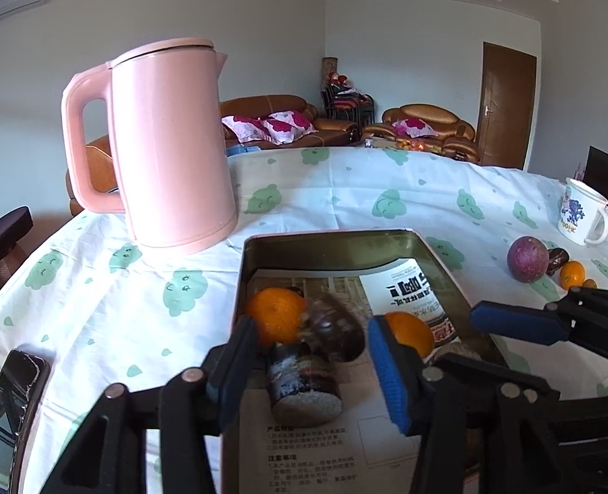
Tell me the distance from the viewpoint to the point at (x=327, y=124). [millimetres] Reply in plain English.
The point at (x=327, y=124) sits 3271 mm from the camera.
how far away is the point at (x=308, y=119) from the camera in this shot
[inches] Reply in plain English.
Seen from the camera, the point at (x=308, y=119) lies at a depth of 129.2 in.
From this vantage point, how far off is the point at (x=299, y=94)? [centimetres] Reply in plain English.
The camera is separated from the point at (x=299, y=94) by 363.3 cm.
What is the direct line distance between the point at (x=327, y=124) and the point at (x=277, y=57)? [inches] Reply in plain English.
The Euclidean distance from the point at (x=327, y=124) to the point at (x=277, y=57) measures 47.0 in.
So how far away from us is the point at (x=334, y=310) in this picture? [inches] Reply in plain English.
Along the camera's viewing axis, the point at (x=334, y=310) is 4.3 in out.
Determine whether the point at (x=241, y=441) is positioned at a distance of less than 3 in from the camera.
No.
